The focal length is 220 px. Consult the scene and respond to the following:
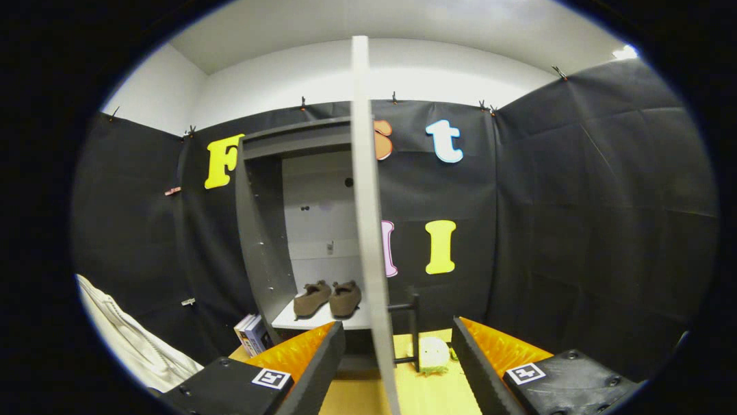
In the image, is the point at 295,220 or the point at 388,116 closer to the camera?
the point at 295,220

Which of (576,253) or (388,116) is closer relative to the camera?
(576,253)

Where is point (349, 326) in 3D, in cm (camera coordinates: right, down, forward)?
(-6.2, 36.2, 52.5)

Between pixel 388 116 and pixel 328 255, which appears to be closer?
pixel 328 255

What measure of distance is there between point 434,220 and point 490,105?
3.349ft

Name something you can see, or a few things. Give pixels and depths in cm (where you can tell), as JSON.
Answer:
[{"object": "wooden floor", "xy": [433, 399]}, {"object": "pale shelf", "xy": [290, 318], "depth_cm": 58.7}, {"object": "dark bar handle", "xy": [412, 331]}]

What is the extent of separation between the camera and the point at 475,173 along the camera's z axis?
1.179m

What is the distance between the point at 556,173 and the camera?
2.371 ft

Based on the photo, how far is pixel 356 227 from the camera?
0.820 meters

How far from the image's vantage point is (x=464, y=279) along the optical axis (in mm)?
1148

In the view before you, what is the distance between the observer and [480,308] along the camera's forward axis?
113.2cm

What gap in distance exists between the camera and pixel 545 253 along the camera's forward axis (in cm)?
77.2

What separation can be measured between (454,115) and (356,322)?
52.99 inches

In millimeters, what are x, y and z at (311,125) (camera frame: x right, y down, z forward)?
(-161, -260, 571)

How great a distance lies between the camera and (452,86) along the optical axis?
1.255m

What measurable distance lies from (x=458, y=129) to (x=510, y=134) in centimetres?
31.5

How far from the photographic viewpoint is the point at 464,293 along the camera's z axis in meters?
1.144

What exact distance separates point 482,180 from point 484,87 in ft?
2.791
